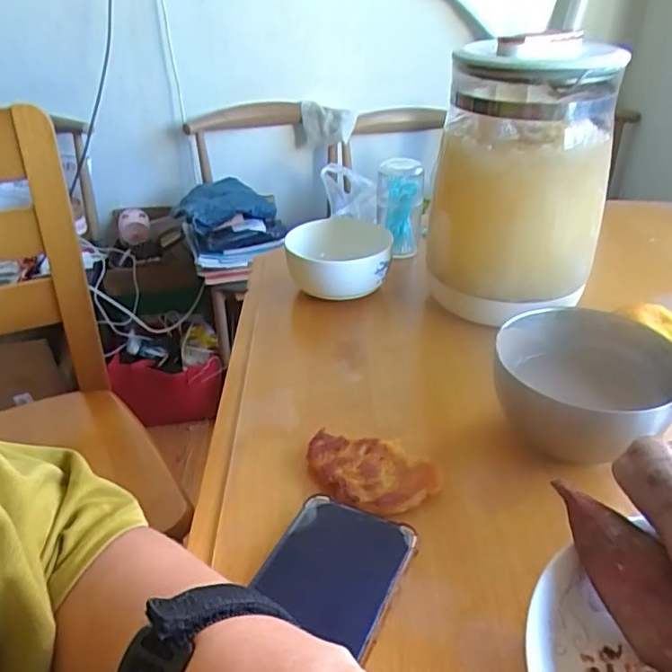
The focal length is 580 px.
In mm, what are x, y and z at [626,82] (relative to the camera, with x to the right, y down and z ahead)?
(851, -743, 1705)

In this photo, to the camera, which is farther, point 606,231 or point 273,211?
point 273,211

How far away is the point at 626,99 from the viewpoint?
1780 mm

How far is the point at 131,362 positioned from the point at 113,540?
132.7cm

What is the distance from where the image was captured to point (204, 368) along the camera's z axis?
1.50 m

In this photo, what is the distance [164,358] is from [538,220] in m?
1.27

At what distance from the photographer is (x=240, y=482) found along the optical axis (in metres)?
0.39

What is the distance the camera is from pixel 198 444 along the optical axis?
1566 mm

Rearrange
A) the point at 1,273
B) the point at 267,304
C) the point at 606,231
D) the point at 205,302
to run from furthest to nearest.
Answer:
the point at 205,302
the point at 1,273
the point at 606,231
the point at 267,304

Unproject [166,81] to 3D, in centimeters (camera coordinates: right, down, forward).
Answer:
(-47.5, -71.4, 163.3)

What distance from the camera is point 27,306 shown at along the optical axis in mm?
960

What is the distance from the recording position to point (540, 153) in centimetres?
43.9

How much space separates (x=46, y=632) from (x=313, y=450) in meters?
0.19

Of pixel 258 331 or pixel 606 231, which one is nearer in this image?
pixel 258 331

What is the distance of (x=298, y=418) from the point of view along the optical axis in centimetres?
43.7

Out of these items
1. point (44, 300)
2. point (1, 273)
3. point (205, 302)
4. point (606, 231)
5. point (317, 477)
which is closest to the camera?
point (317, 477)

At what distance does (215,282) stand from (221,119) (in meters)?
0.42

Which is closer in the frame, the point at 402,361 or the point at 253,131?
the point at 402,361

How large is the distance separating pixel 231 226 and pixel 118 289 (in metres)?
0.42

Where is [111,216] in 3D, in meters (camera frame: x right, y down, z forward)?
(-0.647, -0.344, 1.682)

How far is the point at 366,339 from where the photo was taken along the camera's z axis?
51.8 centimetres

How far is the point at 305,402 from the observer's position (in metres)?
0.45

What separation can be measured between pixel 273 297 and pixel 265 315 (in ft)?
0.14
